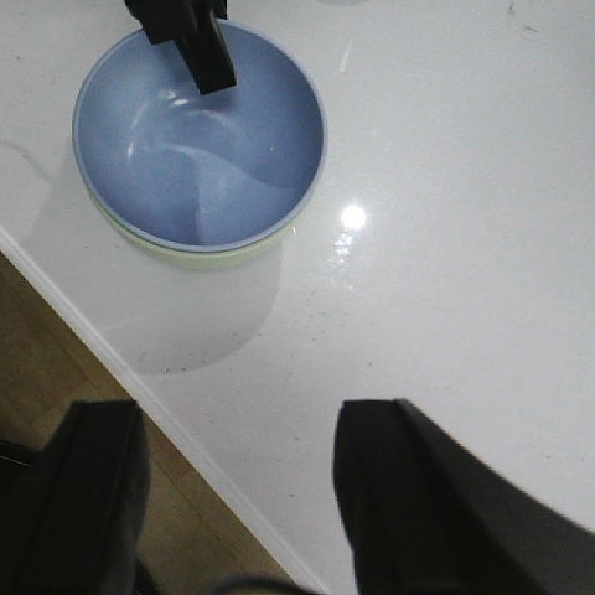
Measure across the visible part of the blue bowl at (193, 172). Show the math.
Actual size ≈ 13.4 cm
Edges: (76, 152), (323, 127)
Size in the image = √((323 - 76)² + (152 - 127)²) = 248 px
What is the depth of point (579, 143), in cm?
42.8
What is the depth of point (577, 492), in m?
0.33
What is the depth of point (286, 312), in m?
0.37
